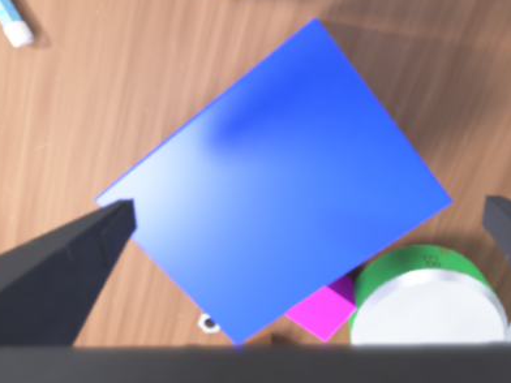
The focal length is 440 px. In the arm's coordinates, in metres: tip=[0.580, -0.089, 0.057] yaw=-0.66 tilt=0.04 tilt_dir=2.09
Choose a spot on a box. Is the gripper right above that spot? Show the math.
Box: pixel (278, 186)
Where the gripper would land: (309, 174)
Error right in the image ≈ -0.012 m
Error up in the image ≈ -0.006 m
Image right, in the arm's axes = (cos(yaw), sin(yaw)) = (cos(-0.66), sin(-0.66)) = (0.790, -0.613)
Image up, in the arm's axes = (-sin(yaw), cos(yaw)) = (0.613, 0.790)
Move = error right × image right + error up × image up = -0.012 × (0.790, -0.613) + (-0.006) × (0.613, 0.790) = (-0.013, 0.003) m
New position = tip + move = (0.580, -0.089) + (-0.013, 0.003) = (0.567, -0.086) m
Length of the move = √((-0.013)² + 0.003²) = 0.013 m
Lined up (within 0.02 m)? 0.013 < 0.02, so yes
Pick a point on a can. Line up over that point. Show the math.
Can: pixel (425, 300)
Where the gripper would land: (309, 174)
Error right in the image ≈ 0.061 m
Error up in the image ≈ -0.084 m
Image right, in the arm's axes = (cos(yaw), sin(yaw)) = (cos(-0.66), sin(-0.66)) = (0.790, -0.613)
Image up, in the arm's axes = (-sin(yaw), cos(yaw)) = (0.613, 0.790)
Move = error right × image right + error up × image up = 0.061 × (0.790, -0.613) + (-0.084) × (0.613, 0.790) = (-0.003, -0.104) m
New position = tip + move = (0.580, -0.089) + (-0.003, -0.104) = (0.577, -0.193) m
Length of the move = √((-0.003)² + (-0.104)²) = 0.104 m
Already lined up (within 0.02 m)? 0.104 ≥ 0.02, so no
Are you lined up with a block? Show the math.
Block: pixel (326, 308)
Where the gripper would land: (309, 174)
Error right in the image ≈ 0.010 m
Error up in the image ≈ -0.095 m
Image right, in the arm's axes = (cos(yaw), sin(yaw)) = (cos(-0.66), sin(-0.66)) = (0.790, -0.613)
Image up, in the arm's axes = (-sin(yaw), cos(yaw)) = (0.613, 0.790)
Move = error right × image right + error up × image up = 0.010 × (0.790, -0.613) + (-0.095) × (0.613, 0.790) = (-0.050, -0.081) m
New position = tip + move = (0.580, -0.089) + (-0.050, -0.081) = (0.530, -0.170) m
Length of the move = √((-0.050)² + (-0.081)²) = 0.095 m
Lined up (within 0.02 m)? 0.095 ≥ 0.02, so no
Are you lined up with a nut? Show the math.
Nut: pixel (207, 325)
Where the gripper would land: (309, 174)
Error right in the image ≈ -0.064 m
Error up in the image ≈ -0.125 m
Image right, in the arm's axes = (cos(yaw), sin(yaw)) = (cos(-0.66), sin(-0.66)) = (0.790, -0.613)
Image up, in the arm's axes = (-sin(yaw), cos(yaw)) = (0.613, 0.790)
Move = error right × image right + error up × image up = -0.064 × (0.790, -0.613) + (-0.125) × (0.613, 0.790) = (-0.127, -0.060) m
New position = tip + move = (0.580, -0.089) + (-0.127, -0.060) = (0.453, -0.149) m
Length of the move = √((-0.127)² + (-0.060)²) = 0.140 m
Lined up (within 0.02 m)? 0.140 ≥ 0.02, so no
